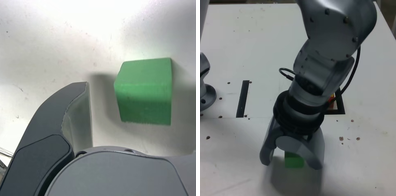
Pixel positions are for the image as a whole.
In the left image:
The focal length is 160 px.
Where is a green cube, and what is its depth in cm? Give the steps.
Pixel: (145, 90)
Endpoints: (114, 90), (172, 91)
Size in the image = sqrt((172 - 114)**2 + (91 - 90)**2) = 58 px
Actual size ~ 3.5 cm
Depth = focal length * actual size / size in the image = 160 * 3.5 / 58 = 9.7 cm
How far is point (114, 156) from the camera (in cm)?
5.9
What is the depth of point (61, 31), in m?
0.150
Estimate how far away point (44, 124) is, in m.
0.082
